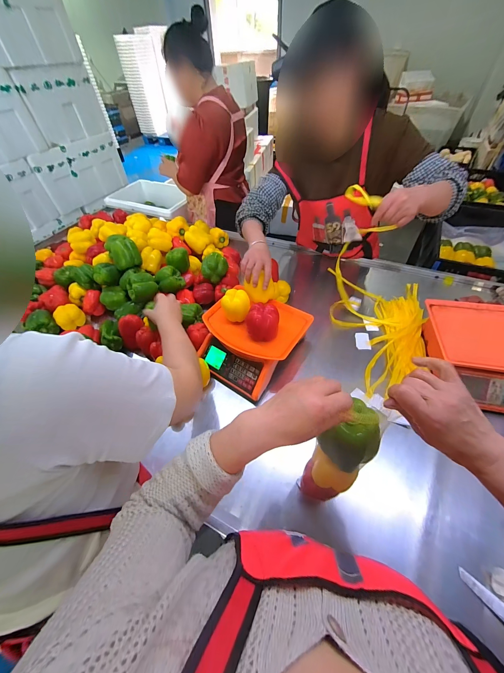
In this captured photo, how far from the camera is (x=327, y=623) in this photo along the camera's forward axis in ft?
0.68

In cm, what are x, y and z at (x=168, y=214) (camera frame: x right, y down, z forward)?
(-49.3, -71.5, 147.9)

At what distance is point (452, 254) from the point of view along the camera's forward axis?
4.073 feet

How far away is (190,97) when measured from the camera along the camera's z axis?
4.079 ft

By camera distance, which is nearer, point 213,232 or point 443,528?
point 443,528

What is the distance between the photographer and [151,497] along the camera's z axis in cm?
32.8

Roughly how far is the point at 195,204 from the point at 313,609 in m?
1.60

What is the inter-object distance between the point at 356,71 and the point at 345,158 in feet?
0.66

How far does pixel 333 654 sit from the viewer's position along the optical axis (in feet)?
0.63

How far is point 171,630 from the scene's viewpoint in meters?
0.18

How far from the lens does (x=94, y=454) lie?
11.86 inches

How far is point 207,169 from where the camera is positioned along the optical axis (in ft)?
3.95

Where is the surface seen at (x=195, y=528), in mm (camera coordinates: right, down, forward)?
(-76, 255, 336)

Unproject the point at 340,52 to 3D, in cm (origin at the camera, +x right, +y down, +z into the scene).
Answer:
(21.9, -70.0, 62.2)

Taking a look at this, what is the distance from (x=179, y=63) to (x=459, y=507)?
1.88 metres

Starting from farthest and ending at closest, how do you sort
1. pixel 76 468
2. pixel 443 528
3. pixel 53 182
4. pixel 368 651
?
1. pixel 53 182
2. pixel 443 528
3. pixel 76 468
4. pixel 368 651

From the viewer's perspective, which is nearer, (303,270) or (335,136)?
(335,136)

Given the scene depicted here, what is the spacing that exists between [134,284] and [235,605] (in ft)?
2.79

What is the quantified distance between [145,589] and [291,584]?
13.4cm

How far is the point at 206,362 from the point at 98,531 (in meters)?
0.45

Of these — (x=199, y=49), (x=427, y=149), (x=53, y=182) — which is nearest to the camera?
(x=427, y=149)

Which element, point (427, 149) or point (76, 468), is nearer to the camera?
point (76, 468)

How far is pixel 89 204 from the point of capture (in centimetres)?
179.8
